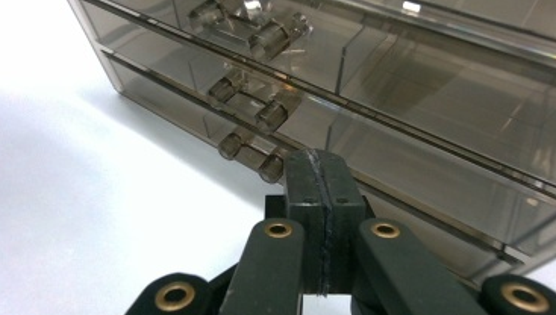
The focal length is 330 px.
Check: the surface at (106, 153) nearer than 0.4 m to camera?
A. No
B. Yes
B. Yes
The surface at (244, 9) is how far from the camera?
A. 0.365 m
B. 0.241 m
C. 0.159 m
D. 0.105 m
D. 0.105 m
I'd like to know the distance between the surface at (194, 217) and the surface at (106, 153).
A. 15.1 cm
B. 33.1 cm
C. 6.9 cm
C. 6.9 cm
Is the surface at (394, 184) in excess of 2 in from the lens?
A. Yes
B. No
A. Yes
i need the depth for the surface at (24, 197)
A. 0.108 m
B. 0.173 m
B. 0.173 m
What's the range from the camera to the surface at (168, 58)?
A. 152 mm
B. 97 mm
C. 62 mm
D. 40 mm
A. 152 mm
